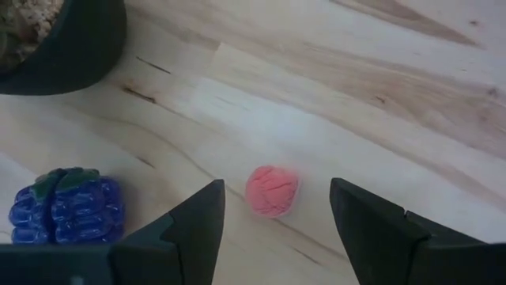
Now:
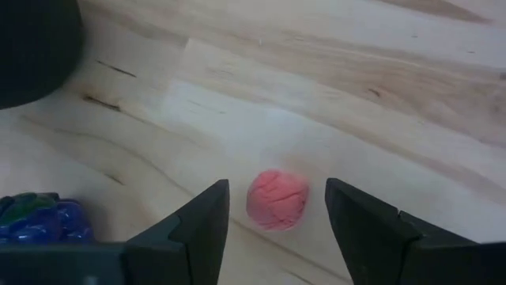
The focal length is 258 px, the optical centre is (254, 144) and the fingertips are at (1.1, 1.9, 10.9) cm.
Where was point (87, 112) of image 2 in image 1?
[126, 102]
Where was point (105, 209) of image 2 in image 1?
[137, 187]
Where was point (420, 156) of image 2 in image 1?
[416, 156]
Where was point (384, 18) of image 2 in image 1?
[390, 36]
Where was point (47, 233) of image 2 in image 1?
[93, 201]
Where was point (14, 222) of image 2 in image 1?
[69, 189]
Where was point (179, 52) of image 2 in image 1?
[210, 54]
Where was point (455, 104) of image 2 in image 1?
[448, 114]
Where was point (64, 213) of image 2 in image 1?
[105, 187]
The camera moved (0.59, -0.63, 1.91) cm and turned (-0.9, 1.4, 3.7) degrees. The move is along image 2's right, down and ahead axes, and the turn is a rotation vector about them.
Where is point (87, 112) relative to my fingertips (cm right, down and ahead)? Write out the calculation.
Match in image 1: (126, 102)
Lens distortion: small
Without the rotation = (126, 102) rotated by (0.9, -1.4, -3.7) degrees = (115, 106)
Parallax in x = 115 − 87 = 28 px
Pixels from centre = 115 − 254 = -139 px
Depth = (focal length × move right − pixels from centre × move ahead) ÷ parallax = (258 × 0.59 − (-139) × 1.91) ÷ 28 = (152.22 − (-265.49)) ÷ 28 = 417.71 ÷ 28 = 14.9 cm
Right of the camera ≈ -9.8 cm
Down from the camera ≈ -1.9 cm
Offset = (right, down, depth) − fingertips = (-9.8, -1.9, 14.9) − (1.1, 1.9, 10.9) = (-10.9, -3.8, 4.0) cm
Between the fingers? no
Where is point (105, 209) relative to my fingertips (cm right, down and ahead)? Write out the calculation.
Match in image 1: (137, 187)
Lens distortion: small
Without the rotation = (137, 187) rotated by (0.9, -1.4, -3.7) degrees = (133, 191)
Parallax in x = 133 − 105 = 28 px
Pixels from centre = 133 − 254 = -121 px
Depth = (focal length × move right − pixels from centre × move ahead) ÷ parallax = (258 × 0.59 − (-121) × 1.91) ÷ 28 = (152.22 − (-231.11)) ÷ 28 = 383.33 ÷ 28 = 13.7 cm
Right of the camera = (x − centre x) × depth ÷ focal length = (105 − 254) × 13.7 ÷ 258 = -7.9 cm
Down from the camera = (y − centre y) × depth ÷ focal length = (209 − 144) × 13.7 ÷ 258 = 3.5 cm
Offset = (right, down, depth) − fingertips = (-7.9, 3.5, 13.7) − (1.1, 1.9, 10.9) = (-9.0, 1.6, 2.8) cm
Between the fingers? no
